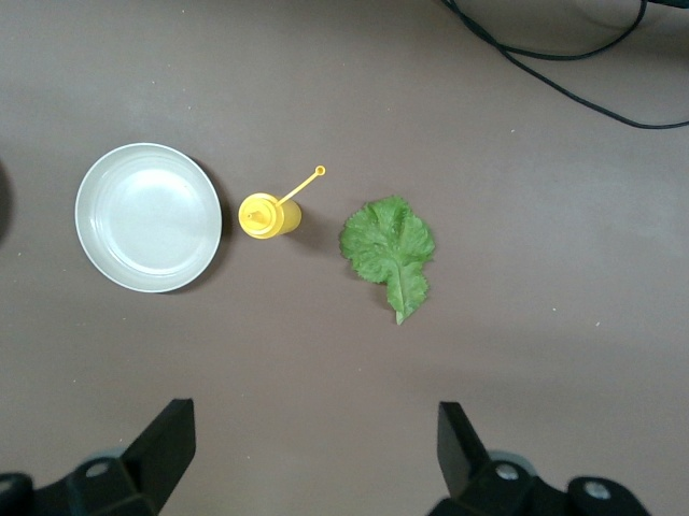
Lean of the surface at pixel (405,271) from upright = 77 deg
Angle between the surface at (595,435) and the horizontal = 0 deg
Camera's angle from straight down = 6 deg
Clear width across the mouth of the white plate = 19cm
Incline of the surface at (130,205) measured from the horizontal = 2 deg
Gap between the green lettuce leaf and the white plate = 16cm
